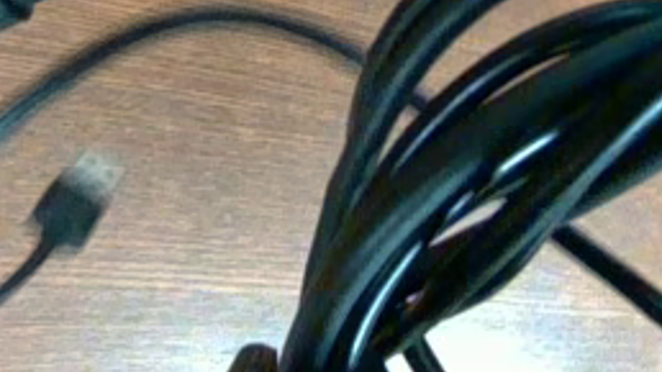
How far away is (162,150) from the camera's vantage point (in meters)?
0.285

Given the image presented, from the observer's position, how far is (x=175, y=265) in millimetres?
294

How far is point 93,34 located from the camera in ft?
0.879

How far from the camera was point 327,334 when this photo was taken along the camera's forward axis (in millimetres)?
85

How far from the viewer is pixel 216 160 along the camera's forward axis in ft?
0.969

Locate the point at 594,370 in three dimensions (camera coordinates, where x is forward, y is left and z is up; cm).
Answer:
(40.4, -12.4, -8.6)

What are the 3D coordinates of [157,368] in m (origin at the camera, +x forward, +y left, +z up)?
(0.297, 0.060, -0.062)

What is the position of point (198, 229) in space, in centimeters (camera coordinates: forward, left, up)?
(29.6, 4.6, -1.5)

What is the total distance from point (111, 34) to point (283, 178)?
8.2 centimetres

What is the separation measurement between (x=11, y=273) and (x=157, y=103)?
71mm

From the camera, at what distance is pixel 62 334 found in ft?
0.916

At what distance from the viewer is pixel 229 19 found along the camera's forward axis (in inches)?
11.39

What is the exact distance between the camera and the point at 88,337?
0.284m

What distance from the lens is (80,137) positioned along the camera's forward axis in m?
0.271
